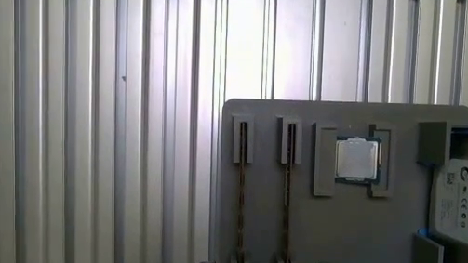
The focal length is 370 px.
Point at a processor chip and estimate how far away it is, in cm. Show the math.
Pixel: (356, 154)
Edges: (356, 182), (358, 138)
Span in the image = √((358 - 356)² + (182 - 138)²) = 44 px
Real span ≈ 3.5 cm
Distance from the camera = focal length × real span / span in the image = 370 × 3.5 / 44 = 29.4 cm
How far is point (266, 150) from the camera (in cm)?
29.3
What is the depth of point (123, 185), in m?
0.300
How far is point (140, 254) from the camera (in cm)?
30.2
